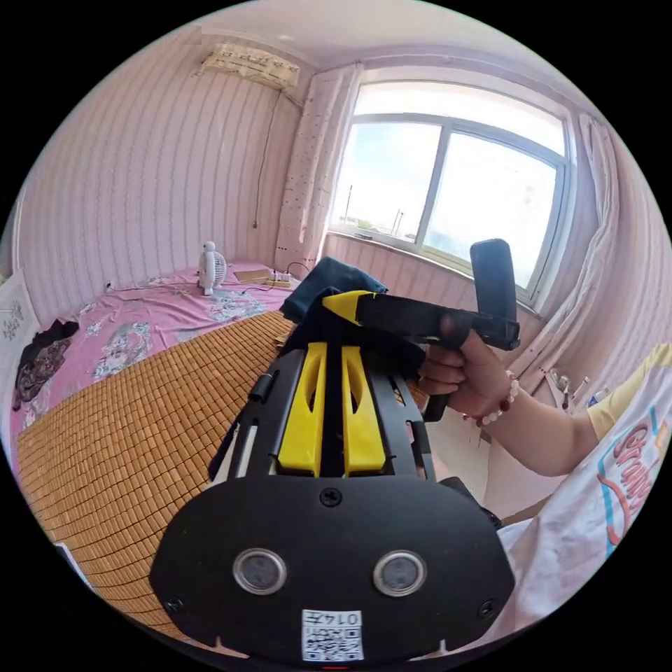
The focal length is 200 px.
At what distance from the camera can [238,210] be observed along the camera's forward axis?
54.81 inches

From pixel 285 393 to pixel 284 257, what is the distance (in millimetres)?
2098

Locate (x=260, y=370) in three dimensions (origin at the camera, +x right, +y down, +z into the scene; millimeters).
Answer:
(-254, 90, 611)

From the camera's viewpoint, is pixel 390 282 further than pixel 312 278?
Yes

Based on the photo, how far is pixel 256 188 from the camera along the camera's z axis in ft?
4.54

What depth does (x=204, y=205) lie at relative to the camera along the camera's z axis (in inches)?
44.92

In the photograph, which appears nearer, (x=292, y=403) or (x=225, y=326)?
(x=292, y=403)

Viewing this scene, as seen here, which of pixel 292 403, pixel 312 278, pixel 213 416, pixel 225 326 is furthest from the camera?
pixel 225 326

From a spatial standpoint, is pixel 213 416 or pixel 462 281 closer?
pixel 213 416

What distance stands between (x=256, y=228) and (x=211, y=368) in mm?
1645

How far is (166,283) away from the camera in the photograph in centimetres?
102.0

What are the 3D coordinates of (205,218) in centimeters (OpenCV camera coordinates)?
(-109.0, -102.1, 121.1)

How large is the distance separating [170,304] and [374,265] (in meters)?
1.42

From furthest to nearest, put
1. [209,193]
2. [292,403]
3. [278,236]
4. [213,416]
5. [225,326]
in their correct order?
[278,236], [209,193], [225,326], [213,416], [292,403]

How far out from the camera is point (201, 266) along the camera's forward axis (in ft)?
3.10

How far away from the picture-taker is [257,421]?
0.07 meters

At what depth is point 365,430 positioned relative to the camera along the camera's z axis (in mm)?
71

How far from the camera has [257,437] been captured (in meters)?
0.07

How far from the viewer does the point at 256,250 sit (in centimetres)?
176.2

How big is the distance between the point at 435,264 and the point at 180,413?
1537 millimetres

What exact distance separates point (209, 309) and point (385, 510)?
1.06 m

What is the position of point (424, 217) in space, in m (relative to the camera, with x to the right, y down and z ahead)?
(0.657, -0.949, 1.230)

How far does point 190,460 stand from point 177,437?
7.6 cm
